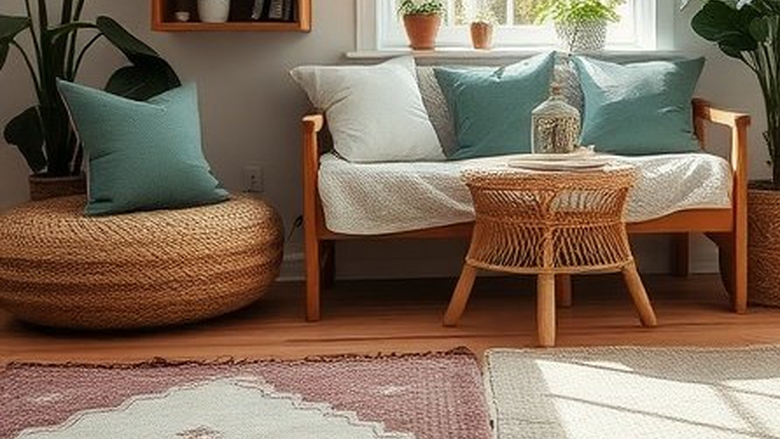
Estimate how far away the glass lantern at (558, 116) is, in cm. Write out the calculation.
Opposite edges: (557, 76), (557, 156)
Actual size ≈ 25.6 cm
Size in the image = 156 - 76 = 80 px
Focal length ≈ 1440 px
Distance = focal length * actual size / size in the image = 1440 * 25.6 / 80 = 460.8 cm
